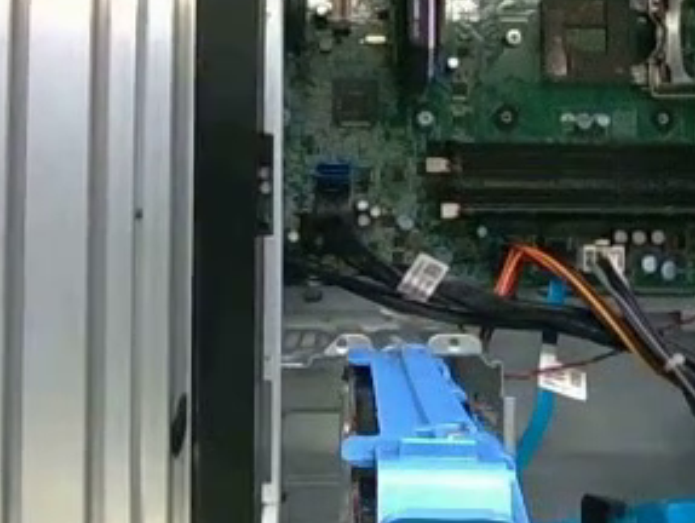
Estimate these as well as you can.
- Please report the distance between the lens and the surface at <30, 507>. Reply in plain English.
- Measured from the camera, the surface at <30, 507> is 46.6 cm away.
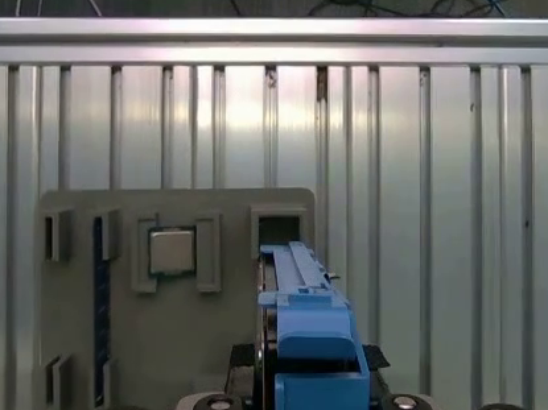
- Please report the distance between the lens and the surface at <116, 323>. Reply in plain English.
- Measured from the camera, the surface at <116, 323> is 39.8 cm away.
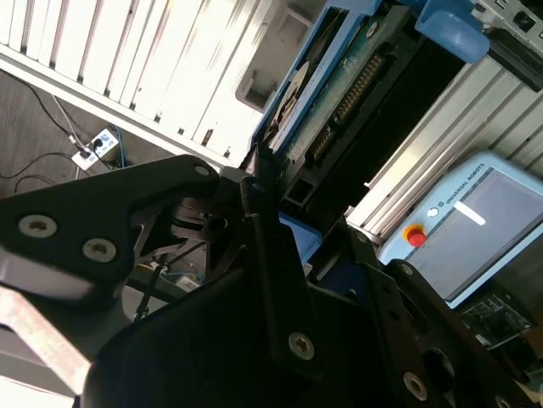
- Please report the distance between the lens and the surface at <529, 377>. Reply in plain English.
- Measured from the camera, the surface at <529, 377> is 187.1 cm away.
